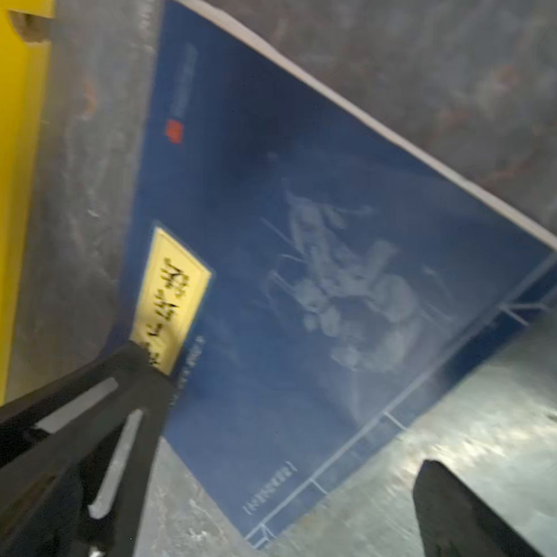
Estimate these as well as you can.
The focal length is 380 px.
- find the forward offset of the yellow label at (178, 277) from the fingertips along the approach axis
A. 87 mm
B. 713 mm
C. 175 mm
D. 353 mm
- A
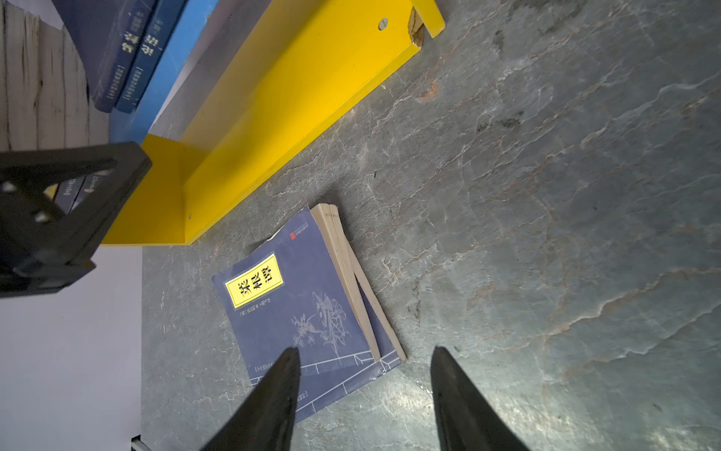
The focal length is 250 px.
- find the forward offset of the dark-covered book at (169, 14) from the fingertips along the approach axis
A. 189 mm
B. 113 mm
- B
